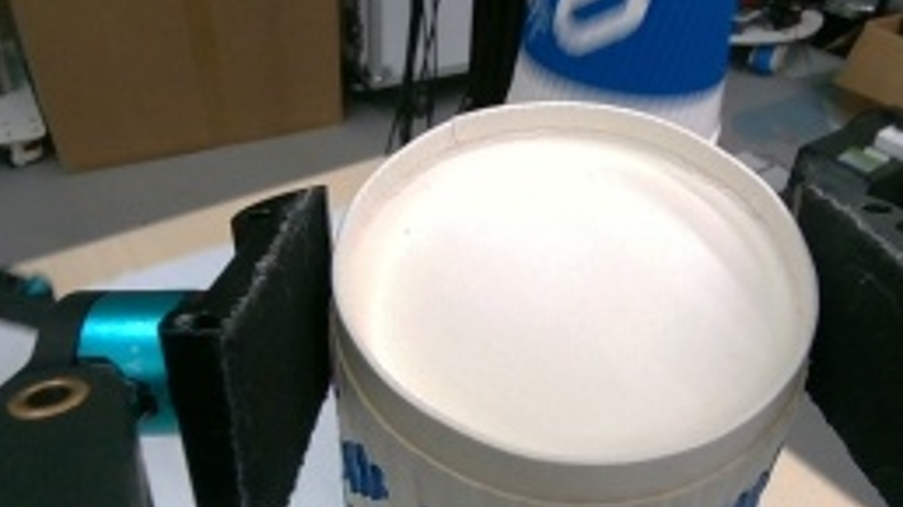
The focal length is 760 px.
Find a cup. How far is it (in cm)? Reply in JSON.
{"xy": [565, 403], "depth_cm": 8.3}
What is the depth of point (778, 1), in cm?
279.0
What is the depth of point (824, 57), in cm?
291.3
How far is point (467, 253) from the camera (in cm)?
9.7
